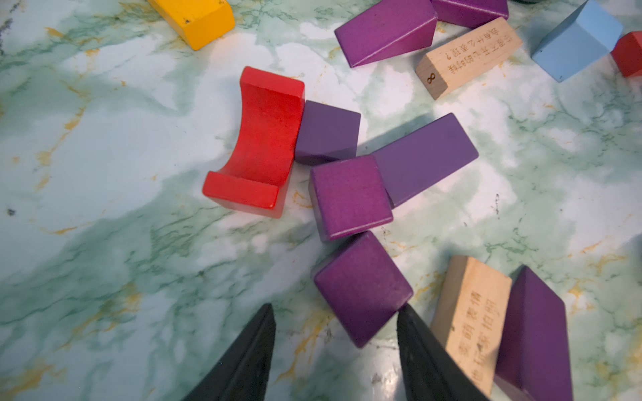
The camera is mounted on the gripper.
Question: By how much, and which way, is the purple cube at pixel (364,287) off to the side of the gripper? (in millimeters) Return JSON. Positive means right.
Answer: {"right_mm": 13}

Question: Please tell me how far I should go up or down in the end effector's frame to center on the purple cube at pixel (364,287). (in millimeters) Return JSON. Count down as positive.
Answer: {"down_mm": -14}

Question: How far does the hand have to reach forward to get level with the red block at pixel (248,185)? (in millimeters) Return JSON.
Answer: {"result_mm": 18}

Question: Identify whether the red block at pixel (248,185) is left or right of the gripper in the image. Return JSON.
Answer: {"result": "left"}

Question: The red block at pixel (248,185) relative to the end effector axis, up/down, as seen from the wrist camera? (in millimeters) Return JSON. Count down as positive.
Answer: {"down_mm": -48}

